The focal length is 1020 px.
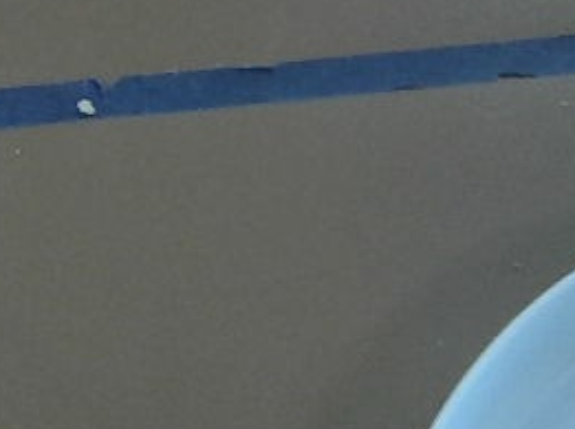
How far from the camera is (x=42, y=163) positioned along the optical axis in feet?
0.689

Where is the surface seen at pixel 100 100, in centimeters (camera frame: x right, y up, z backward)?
(-4.0, 2.4, -21.7)

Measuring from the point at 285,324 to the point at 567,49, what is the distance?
0.300 ft

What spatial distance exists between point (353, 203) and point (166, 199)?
3.8cm

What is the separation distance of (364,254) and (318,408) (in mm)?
33

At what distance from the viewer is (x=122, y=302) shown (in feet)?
0.653

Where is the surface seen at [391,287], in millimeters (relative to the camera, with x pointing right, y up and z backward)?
(21, -14, -204)

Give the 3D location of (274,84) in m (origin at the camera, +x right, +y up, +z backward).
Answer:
(-0.003, 0.028, -0.221)

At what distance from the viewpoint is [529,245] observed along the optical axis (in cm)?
20.9

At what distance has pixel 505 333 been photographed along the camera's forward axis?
0.581 ft

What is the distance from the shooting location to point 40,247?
202 millimetres

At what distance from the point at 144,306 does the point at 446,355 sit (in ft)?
0.195

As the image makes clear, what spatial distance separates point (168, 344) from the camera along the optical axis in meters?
0.196

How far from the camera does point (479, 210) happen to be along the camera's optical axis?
21.2 centimetres

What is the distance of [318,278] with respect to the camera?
20.4 cm

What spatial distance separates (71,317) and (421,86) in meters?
0.089

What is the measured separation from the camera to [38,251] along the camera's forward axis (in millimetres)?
202

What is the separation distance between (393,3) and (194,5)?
4.5 cm
